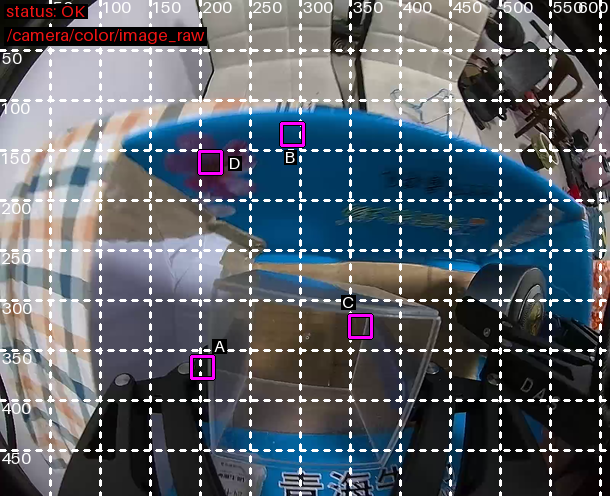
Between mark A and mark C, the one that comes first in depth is mark A.
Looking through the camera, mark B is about 85 mm away.
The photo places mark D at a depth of 97 mm.
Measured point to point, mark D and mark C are 146 mm apart.
